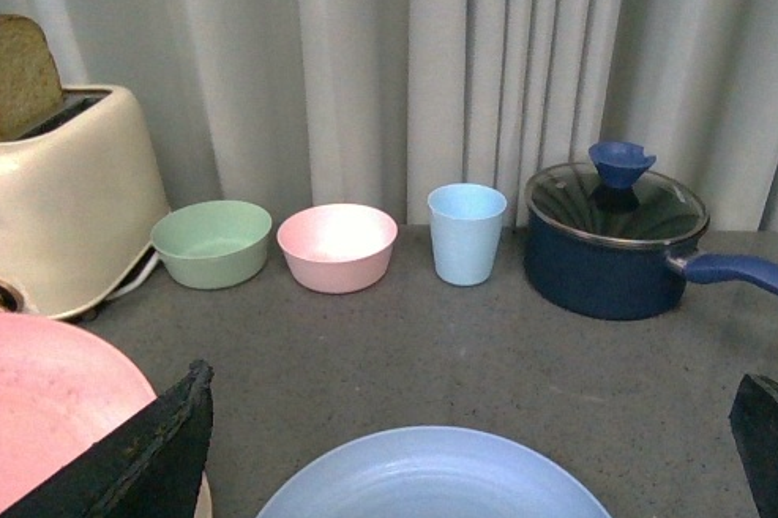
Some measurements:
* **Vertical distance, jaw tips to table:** 277 mm.
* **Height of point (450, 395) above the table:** 0 mm.
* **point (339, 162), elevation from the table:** 83 mm.
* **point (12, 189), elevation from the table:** 138 mm.
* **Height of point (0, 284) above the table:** 58 mm.
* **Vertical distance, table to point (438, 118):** 129 mm.
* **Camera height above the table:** 348 mm.
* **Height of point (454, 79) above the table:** 171 mm.
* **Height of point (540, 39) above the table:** 211 mm.
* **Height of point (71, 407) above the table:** 71 mm.
